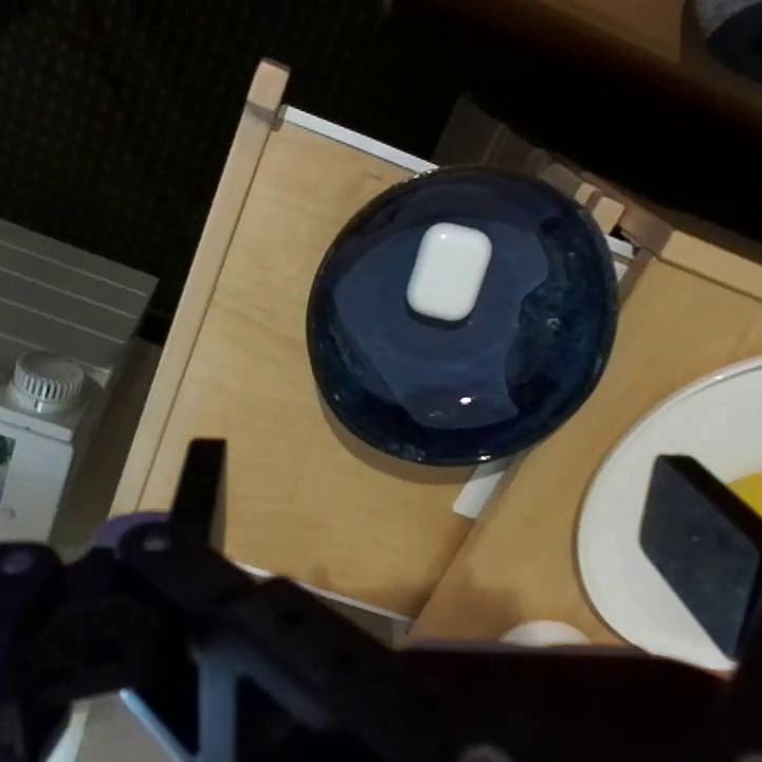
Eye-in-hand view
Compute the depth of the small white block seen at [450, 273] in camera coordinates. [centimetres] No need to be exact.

49

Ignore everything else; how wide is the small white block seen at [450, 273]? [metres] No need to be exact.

0.05

